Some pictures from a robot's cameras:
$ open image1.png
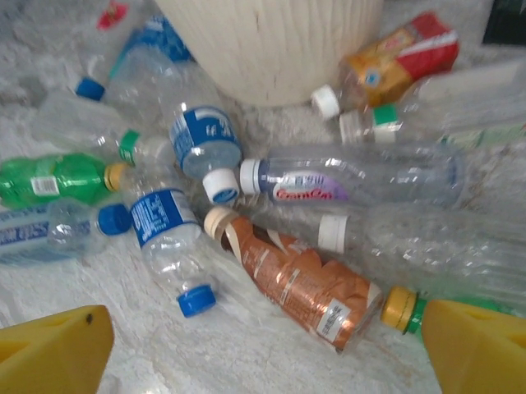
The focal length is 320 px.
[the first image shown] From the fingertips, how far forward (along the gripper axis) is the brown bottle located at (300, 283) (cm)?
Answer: For the fingertips to be even with the brown bottle located at (300, 283), the arm must advance 11.0cm.
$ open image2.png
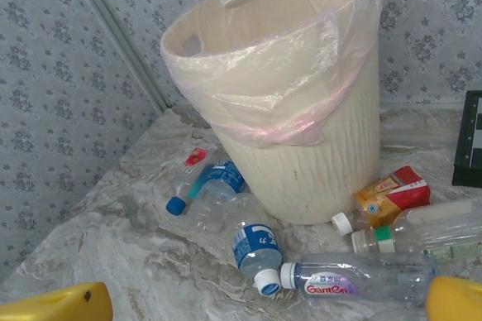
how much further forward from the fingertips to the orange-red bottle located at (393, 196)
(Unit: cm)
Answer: The approach depth from the fingertips to the orange-red bottle located at (393, 196) is about 30.0cm.
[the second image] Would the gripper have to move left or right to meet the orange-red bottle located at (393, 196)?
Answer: Relative to the end effector, the orange-red bottle located at (393, 196) falls on the right.
